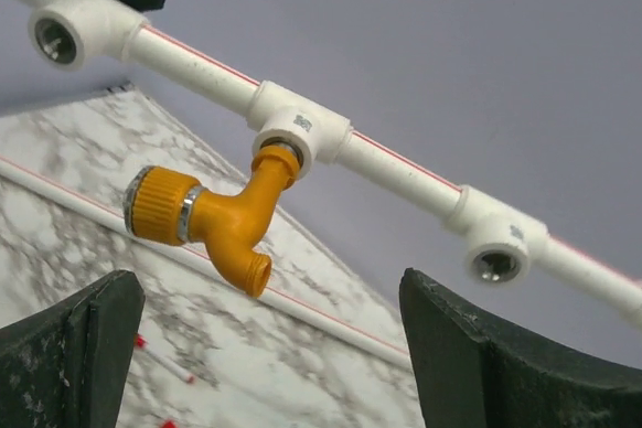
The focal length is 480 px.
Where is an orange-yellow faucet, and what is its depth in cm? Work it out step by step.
Position in the image: (178, 214)
Opposite edges: (132, 181), (269, 220)
Apparent span = √((269 − 132)² + (220 − 181)²) = 142 px
Actual span ≈ 6.9 cm
Depth = focal length × actual span ÷ apparent span = 480 × 6.9 ÷ 142 = 23.3 cm
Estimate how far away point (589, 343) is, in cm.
64.4
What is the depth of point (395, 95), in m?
0.678
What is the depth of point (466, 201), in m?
0.314
